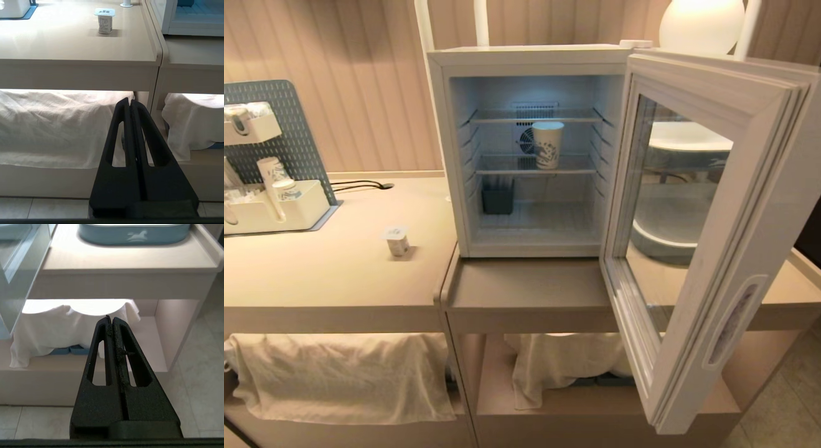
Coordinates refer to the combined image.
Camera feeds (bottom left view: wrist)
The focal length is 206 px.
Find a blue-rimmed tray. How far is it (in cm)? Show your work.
Pixel: (133, 232)
Edge pixels: (78, 233), (188, 233)
Apparent size = 188 - 78 = 110 px
Physical size ~ 32.3 cm
Distance = focal length * physical size / apparent size = 206 * 32.3 / 110 = 60.5 cm
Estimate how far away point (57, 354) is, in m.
0.931
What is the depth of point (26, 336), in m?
0.850
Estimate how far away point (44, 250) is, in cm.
53.1
